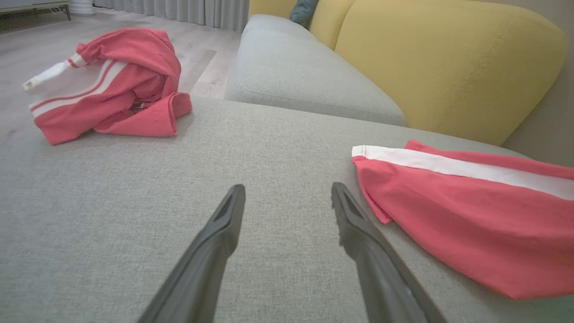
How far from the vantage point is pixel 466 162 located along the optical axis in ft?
0.829

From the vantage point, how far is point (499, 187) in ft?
0.693

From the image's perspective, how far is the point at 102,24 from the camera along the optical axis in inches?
83.10

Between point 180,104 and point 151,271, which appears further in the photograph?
point 180,104

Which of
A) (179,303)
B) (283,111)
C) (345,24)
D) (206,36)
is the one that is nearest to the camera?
(179,303)

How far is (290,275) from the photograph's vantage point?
0.558 ft

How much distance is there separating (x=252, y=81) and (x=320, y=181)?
0.448 m

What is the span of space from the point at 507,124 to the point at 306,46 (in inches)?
33.79

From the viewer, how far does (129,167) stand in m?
0.220

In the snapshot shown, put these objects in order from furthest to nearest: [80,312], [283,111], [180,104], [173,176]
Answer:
[283,111] > [180,104] > [173,176] > [80,312]

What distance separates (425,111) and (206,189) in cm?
71.7

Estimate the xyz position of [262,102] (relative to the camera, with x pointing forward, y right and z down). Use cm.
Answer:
(57.5, -6.4, -18.1)

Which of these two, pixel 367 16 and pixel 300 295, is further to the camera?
pixel 367 16

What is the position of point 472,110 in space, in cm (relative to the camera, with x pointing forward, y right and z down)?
(59.6, 52.2, -17.1)

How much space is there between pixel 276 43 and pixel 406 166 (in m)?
0.971

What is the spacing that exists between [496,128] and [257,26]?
1.461m

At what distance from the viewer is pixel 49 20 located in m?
1.917

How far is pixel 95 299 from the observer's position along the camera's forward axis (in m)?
0.134

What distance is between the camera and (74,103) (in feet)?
0.757

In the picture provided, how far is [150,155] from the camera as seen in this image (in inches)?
9.36

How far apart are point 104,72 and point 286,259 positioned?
0.284 m

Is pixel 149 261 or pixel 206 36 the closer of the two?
pixel 149 261

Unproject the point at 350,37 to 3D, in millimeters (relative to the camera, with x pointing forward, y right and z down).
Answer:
(1262, 368, -781)
